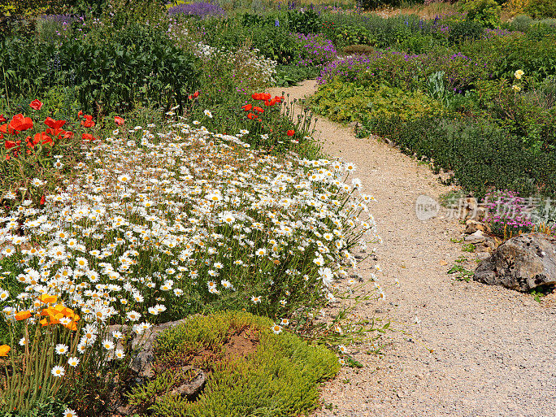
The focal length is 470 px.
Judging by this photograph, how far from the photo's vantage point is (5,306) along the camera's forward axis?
9.41 ft

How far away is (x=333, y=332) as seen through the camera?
356 centimetres

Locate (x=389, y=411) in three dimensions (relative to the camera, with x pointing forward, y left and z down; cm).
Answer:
(287, -68, 123)

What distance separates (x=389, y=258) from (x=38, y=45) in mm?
5783

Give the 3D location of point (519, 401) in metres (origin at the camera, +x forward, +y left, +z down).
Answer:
(3.03, -1.54, 1.23)

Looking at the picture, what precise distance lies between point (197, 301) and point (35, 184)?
5.77 ft

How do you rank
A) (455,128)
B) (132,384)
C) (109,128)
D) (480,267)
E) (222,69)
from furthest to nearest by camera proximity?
(222,69) → (455,128) → (109,128) → (480,267) → (132,384)

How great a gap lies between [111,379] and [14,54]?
5.33 meters

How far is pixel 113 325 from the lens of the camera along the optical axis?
287 centimetres

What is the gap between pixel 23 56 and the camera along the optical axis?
6094 millimetres

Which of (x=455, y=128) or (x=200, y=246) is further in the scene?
(x=455, y=128)

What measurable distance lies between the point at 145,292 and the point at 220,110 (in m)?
4.39

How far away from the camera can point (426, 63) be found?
412 inches

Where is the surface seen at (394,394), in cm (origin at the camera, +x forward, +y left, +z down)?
(304, -75, 119)

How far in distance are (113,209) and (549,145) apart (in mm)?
6433

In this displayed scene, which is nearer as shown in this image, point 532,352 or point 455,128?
point 532,352

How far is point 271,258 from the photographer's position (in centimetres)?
350

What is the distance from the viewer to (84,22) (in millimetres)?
9457

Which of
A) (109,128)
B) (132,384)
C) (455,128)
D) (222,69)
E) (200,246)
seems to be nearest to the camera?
(132,384)

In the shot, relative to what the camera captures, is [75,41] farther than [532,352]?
Yes

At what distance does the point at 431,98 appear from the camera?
9.18m

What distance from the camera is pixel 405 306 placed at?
13.6 feet

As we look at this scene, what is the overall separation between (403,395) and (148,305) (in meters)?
1.74
